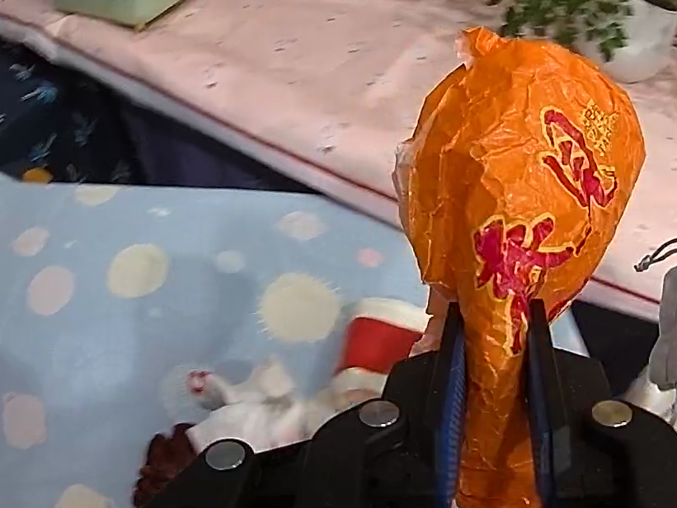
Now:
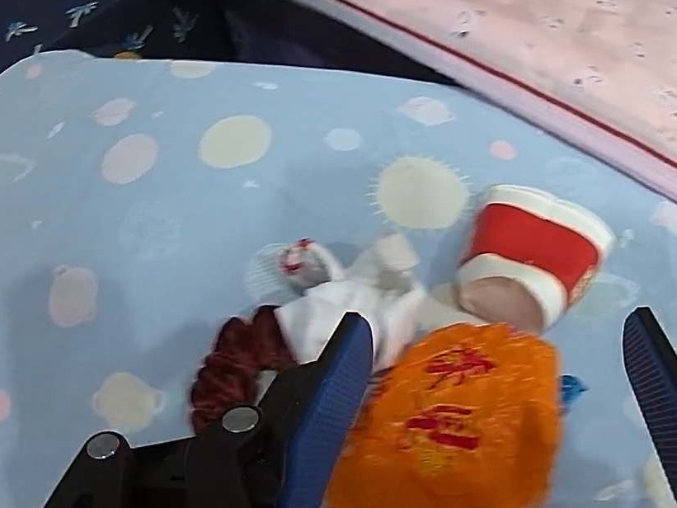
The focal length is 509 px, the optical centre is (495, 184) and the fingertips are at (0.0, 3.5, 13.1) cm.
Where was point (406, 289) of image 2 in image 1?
[288, 405]
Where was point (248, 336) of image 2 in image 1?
[171, 451]
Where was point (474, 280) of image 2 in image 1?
[345, 391]
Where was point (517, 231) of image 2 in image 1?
[379, 343]
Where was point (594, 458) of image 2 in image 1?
out of view
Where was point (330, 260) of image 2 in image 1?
[224, 387]
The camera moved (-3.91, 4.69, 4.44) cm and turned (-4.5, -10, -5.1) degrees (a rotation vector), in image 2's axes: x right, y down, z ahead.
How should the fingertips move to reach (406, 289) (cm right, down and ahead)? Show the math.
In image 1: (288, 405)
Lens distortion: too large to triangulate
Depth ≈ 23.4 cm
Right of the camera = (x - centre x) · depth / focal length = (406 - 495) · 23.4 / 509 = -4.1 cm
Down from the camera = (y - centre y) · depth / focal length = (289 - 184) · 23.4 / 509 = 4.8 cm
Offset = (right, down, depth) - fingertips = (-4.1, 4.8, 23.4) - (0.0, 3.5, 13.1) = (-4.1, 1.3, 10.3) cm
Between the fingers? no
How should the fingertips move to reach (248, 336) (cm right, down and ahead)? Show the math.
In image 1: (171, 451)
Lens distortion: too large to triangulate
Depth ≈ 21.9 cm
Right of the camera ≈ -12.0 cm
Down from the camera ≈ 7.4 cm
Offset = (right, down, depth) - fingertips = (-12.0, 7.4, 21.9) - (0.0, 3.5, 13.1) = (-12.0, 3.9, 8.8) cm
Between the fingers? no
